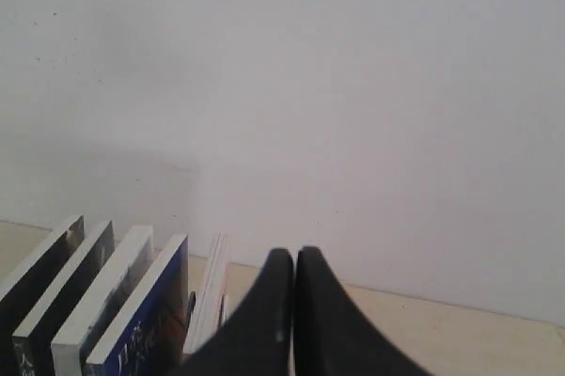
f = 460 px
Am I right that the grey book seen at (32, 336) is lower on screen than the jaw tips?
yes

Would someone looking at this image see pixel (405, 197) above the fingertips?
yes

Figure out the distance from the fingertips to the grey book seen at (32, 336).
26.6 cm

